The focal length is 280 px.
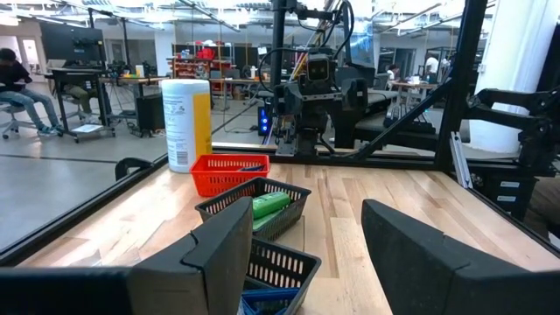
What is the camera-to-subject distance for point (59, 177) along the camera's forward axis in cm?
219.1

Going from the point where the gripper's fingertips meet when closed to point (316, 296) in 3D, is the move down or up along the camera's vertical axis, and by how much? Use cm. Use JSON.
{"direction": "down", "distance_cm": 11.4}

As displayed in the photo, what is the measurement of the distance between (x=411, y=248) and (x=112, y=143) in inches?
130.12

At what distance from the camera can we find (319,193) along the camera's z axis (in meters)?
0.460

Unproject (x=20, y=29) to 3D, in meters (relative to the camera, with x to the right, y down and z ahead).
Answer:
(-3.062, -1.529, 3.286)

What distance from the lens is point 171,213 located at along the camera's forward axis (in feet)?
1.309

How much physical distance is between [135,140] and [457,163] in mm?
3033

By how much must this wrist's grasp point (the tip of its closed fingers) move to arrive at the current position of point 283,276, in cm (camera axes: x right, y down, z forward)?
(-1.0, 10.1, 18.4)

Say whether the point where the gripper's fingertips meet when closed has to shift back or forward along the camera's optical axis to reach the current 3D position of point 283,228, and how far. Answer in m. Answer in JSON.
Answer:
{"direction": "forward", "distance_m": 0.261}

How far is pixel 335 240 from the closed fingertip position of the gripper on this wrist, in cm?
26.5

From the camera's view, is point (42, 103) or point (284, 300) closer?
point (284, 300)

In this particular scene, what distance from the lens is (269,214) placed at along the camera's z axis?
1.254 ft

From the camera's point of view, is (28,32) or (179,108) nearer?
(179,108)

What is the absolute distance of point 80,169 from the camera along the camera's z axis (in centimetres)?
231.2

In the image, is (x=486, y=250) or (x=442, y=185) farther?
(x=442, y=185)

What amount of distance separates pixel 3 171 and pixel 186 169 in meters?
2.660

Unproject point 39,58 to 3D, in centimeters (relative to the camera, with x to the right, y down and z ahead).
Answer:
(-294.2, -123.6, 339.7)

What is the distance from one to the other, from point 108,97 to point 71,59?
504 millimetres

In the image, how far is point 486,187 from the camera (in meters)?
0.630

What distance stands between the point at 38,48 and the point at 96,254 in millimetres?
4344

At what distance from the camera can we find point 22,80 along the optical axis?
2986mm

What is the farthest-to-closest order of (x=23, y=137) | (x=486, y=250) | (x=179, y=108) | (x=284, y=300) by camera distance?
1. (x=23, y=137)
2. (x=179, y=108)
3. (x=486, y=250)
4. (x=284, y=300)

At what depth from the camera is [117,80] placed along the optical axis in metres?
3.172

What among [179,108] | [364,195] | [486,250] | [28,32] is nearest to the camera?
[486,250]

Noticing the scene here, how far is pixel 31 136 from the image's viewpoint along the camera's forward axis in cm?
302.7

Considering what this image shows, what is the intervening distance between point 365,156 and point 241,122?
2569 millimetres

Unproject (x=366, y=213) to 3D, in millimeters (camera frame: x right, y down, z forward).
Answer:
(30, 19, 102)
